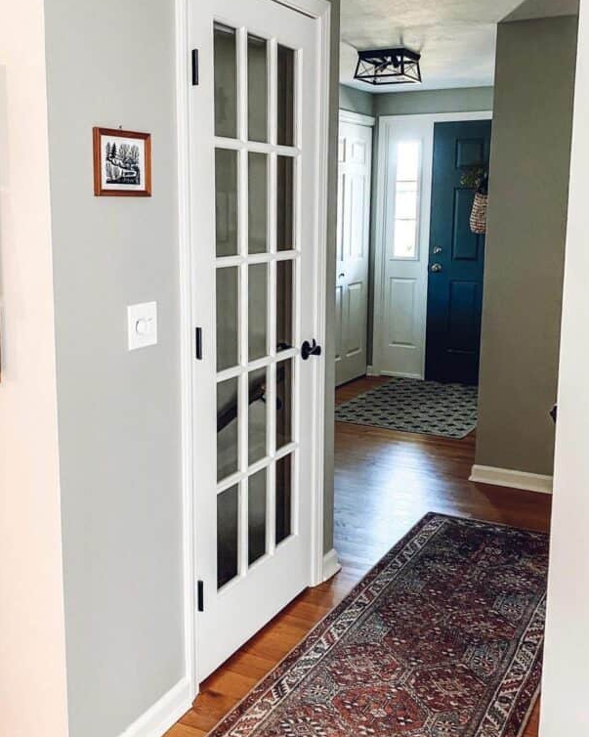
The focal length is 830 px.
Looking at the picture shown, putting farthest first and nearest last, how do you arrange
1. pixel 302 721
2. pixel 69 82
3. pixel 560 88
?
pixel 560 88 > pixel 302 721 > pixel 69 82

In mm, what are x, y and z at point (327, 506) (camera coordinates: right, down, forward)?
(130, 538, 3255)

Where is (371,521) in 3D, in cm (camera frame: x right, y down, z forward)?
(36, 71, 387)

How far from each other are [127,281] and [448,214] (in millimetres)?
4998

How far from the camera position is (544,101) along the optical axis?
401 centimetres

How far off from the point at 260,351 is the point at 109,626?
1.01m

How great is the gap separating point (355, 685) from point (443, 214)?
4.78 meters

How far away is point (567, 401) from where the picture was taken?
1600 millimetres

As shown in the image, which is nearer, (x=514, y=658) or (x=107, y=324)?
(x=107, y=324)

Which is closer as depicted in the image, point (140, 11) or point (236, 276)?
point (140, 11)

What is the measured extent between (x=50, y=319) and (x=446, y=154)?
530cm

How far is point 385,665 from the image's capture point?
2662 millimetres

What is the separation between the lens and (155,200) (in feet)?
6.93

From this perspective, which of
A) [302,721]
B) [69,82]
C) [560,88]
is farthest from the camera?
[560,88]

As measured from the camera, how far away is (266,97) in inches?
103

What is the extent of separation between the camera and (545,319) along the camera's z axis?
13.7 ft

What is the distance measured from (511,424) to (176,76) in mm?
2830

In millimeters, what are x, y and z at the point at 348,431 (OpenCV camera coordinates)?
(349, 409, 5411)

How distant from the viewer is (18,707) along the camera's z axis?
2.07 m

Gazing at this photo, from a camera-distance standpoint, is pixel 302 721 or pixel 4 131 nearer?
pixel 4 131

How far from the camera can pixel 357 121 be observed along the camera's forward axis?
21.5 feet

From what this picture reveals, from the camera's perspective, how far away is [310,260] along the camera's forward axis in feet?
9.65

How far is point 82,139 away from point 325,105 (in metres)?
1.28
